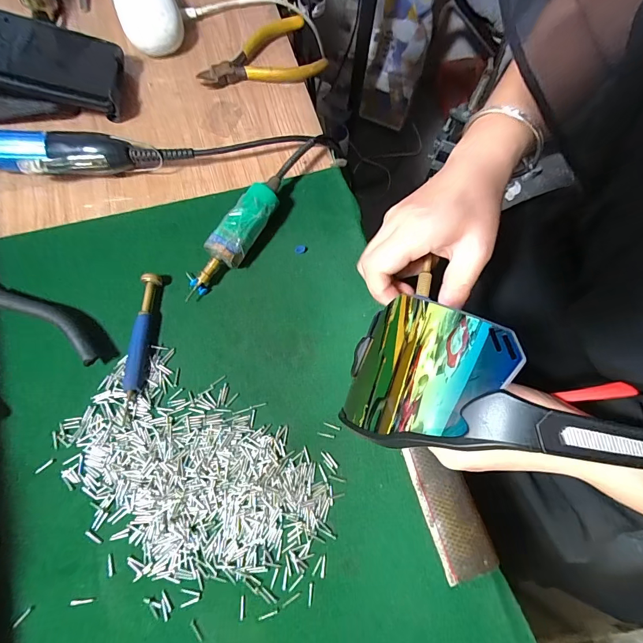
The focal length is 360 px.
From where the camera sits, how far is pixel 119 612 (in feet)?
0.70

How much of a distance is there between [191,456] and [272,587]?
95 mm

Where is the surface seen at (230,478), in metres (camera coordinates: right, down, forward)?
(-0.060, 0.103, 0.237)

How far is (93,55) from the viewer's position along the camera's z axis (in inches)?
12.63

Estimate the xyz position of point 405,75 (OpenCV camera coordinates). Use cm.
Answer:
(27.9, -81.9, 120.0)

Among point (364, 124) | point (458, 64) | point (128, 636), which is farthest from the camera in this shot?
point (458, 64)

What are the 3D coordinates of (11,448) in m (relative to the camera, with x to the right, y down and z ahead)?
(-0.208, 0.085, 0.242)

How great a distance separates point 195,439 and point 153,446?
1.09 inches

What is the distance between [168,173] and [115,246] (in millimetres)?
81

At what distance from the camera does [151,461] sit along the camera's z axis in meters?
0.24

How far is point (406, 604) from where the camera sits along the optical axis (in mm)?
222

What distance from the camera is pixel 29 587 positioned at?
0.715ft

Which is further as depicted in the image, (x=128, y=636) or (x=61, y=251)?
(x=61, y=251)

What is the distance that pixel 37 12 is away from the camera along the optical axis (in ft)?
1.12

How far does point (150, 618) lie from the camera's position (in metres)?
0.21

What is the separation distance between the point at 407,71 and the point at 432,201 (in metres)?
1.24

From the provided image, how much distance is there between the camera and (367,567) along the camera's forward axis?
0.744 ft

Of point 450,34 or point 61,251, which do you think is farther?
point 450,34

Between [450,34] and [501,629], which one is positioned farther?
[450,34]

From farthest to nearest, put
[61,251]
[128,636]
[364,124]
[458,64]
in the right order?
[458,64]
[364,124]
[61,251]
[128,636]

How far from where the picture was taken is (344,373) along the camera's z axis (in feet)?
0.86

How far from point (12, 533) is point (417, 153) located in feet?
4.62

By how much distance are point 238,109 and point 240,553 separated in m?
0.36
